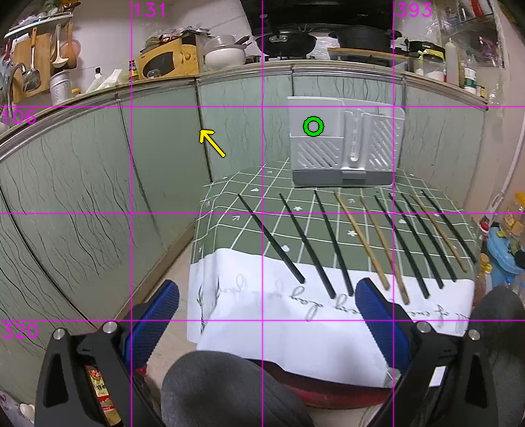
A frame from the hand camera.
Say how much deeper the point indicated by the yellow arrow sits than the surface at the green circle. 0.594 m
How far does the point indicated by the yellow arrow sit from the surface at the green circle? 0.755 m
